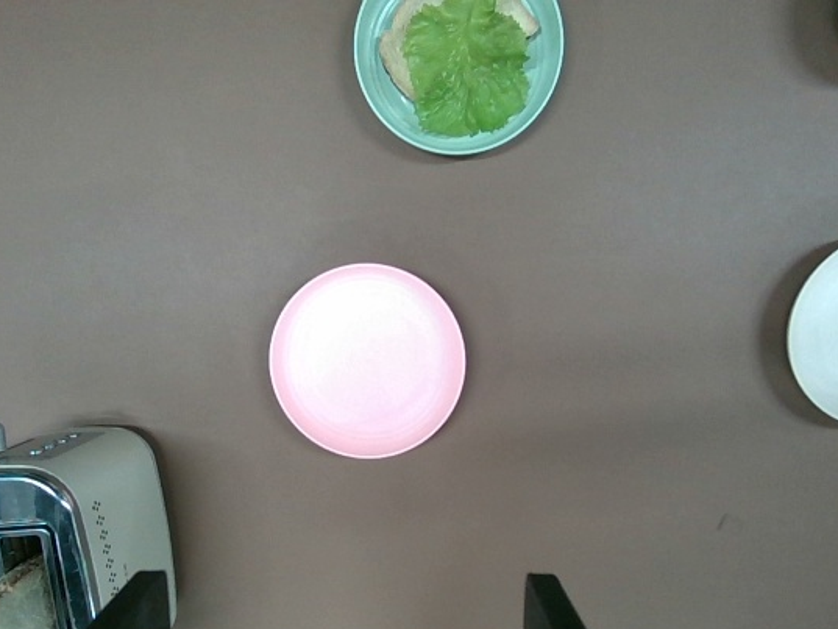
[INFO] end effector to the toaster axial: 311 millimetres
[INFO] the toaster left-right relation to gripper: Left
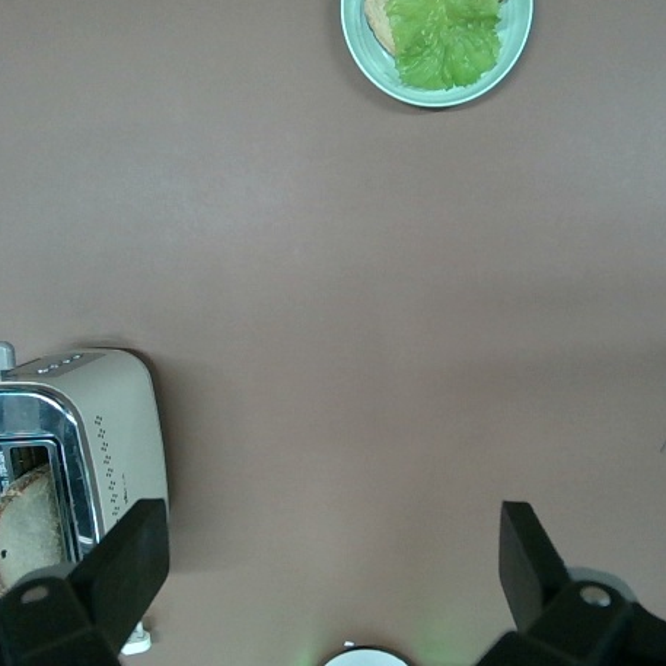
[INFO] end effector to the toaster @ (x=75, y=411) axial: 331 millimetres
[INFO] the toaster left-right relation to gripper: Left
